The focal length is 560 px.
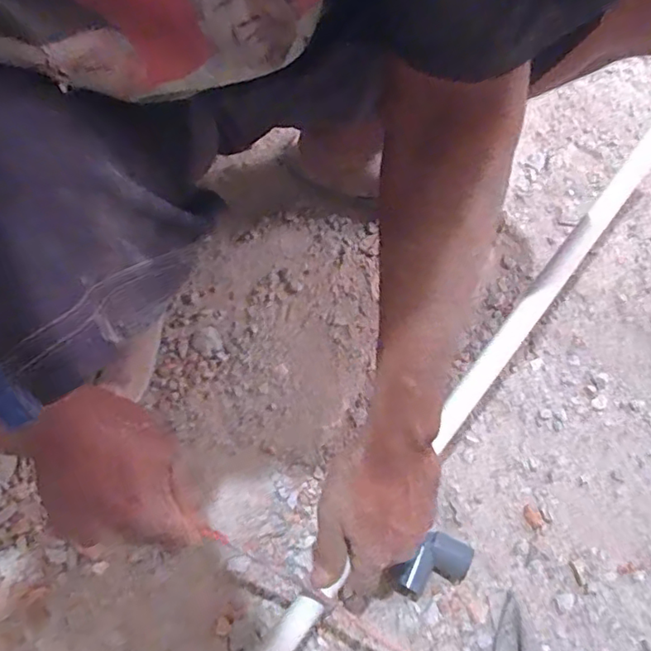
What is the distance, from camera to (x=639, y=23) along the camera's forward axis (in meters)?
0.286

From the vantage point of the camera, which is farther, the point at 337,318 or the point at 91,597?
the point at 337,318

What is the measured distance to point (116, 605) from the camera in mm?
497

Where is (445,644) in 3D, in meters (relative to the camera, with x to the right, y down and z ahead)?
(0.107, 0.280, 0.507)

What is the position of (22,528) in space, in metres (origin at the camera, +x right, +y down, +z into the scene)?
(-0.266, 0.178, 0.522)

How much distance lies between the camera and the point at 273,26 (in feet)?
0.822

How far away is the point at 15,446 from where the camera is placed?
0.356 metres

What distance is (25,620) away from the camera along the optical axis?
1.625ft

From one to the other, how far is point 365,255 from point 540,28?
0.397m

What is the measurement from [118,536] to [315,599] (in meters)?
0.163

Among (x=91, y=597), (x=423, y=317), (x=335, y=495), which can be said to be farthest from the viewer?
(x=91, y=597)

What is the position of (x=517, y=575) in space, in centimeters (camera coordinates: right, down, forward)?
(17.9, 23.1, 52.6)

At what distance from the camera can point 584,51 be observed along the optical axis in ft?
0.992

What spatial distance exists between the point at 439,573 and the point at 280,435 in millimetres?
196

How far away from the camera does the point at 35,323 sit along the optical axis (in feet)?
0.569

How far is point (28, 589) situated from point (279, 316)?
0.324 meters

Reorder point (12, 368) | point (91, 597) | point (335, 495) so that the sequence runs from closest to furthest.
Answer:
point (12, 368) → point (335, 495) → point (91, 597)

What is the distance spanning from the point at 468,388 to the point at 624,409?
8.88 inches

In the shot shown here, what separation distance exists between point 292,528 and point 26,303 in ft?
1.353

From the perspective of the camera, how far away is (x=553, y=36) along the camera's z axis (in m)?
0.245

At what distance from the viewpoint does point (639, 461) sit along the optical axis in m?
0.563

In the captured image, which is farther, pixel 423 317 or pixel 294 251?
pixel 294 251

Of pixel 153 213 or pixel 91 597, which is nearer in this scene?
pixel 153 213
